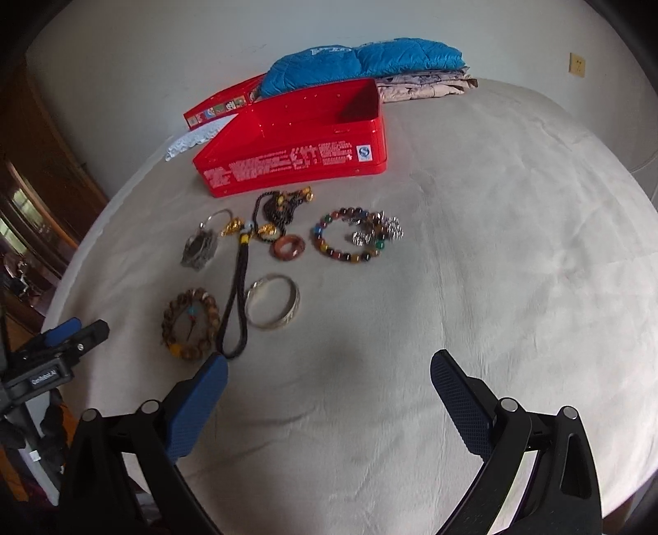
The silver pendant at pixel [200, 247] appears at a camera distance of 251 mm.
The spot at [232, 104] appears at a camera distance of 519 mm.
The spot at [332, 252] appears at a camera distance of 211 mm.
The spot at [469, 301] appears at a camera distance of 164 mm.
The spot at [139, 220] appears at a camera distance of 380 mm.
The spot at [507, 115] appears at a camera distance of 319 mm.
